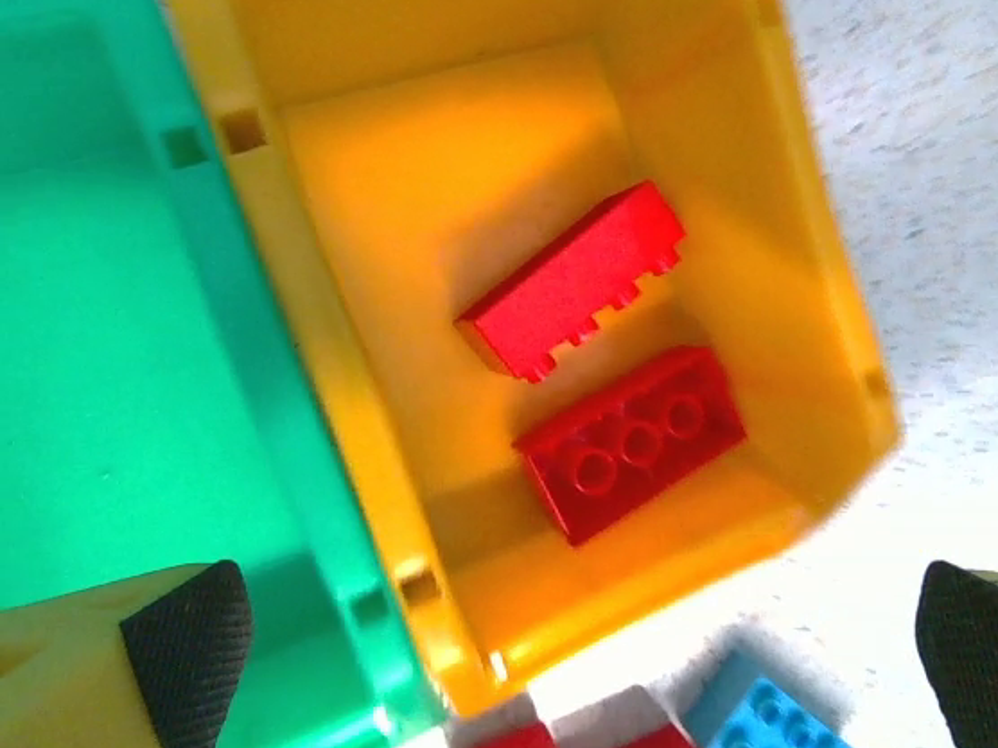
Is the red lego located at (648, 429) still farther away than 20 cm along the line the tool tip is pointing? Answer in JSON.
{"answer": false}
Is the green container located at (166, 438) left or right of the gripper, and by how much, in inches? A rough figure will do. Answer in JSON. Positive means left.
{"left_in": 4}
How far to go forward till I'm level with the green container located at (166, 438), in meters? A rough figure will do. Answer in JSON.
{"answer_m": 0.08}
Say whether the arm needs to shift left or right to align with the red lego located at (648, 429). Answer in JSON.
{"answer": "right"}
